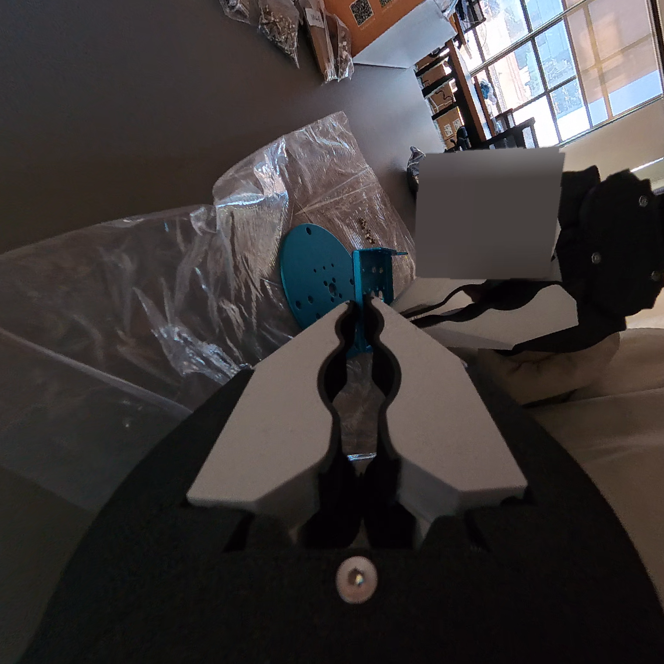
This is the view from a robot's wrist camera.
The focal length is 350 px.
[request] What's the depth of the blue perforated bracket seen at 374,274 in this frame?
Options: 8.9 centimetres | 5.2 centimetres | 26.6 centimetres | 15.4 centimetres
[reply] 15.4 centimetres
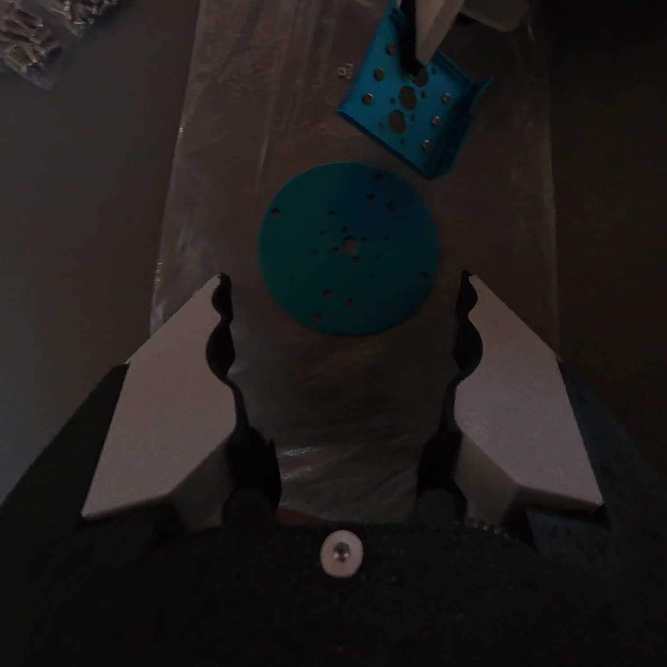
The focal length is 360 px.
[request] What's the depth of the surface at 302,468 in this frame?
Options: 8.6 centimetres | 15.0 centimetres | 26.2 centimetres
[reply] 15.0 centimetres
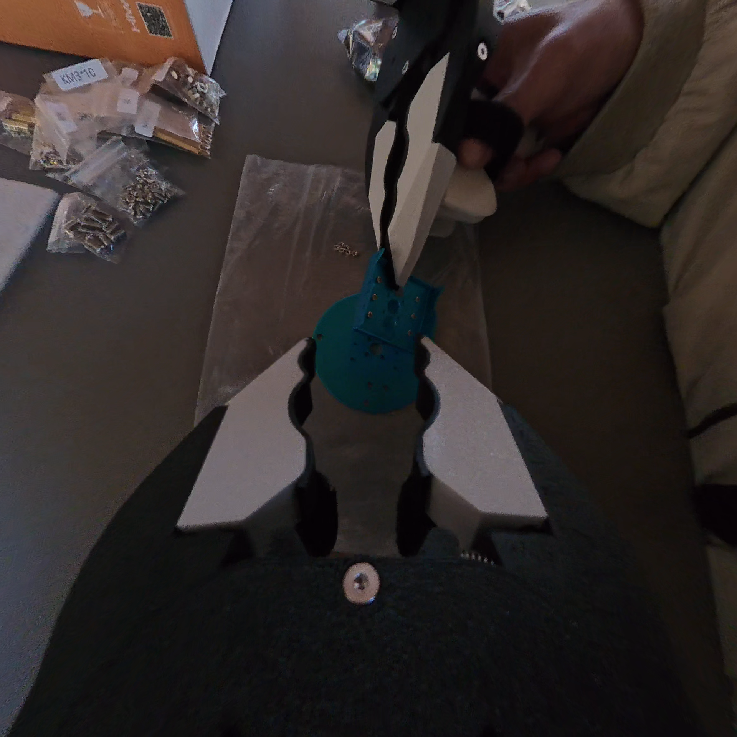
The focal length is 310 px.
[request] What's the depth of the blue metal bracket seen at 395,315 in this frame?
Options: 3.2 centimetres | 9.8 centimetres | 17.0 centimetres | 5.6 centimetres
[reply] 17.0 centimetres
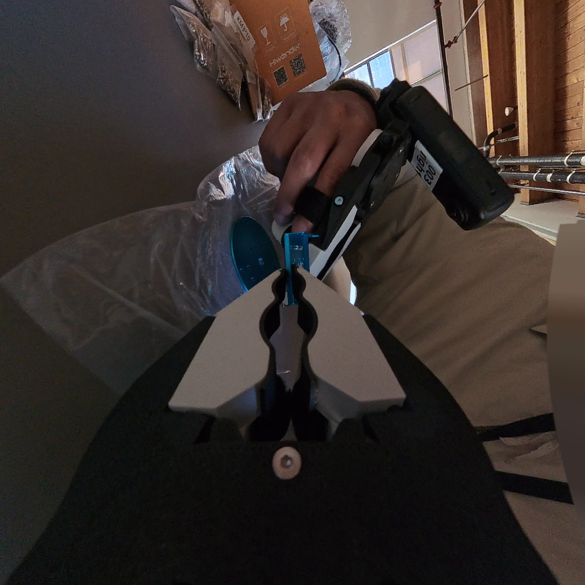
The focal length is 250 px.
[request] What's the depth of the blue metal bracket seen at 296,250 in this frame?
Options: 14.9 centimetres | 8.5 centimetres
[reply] 14.9 centimetres
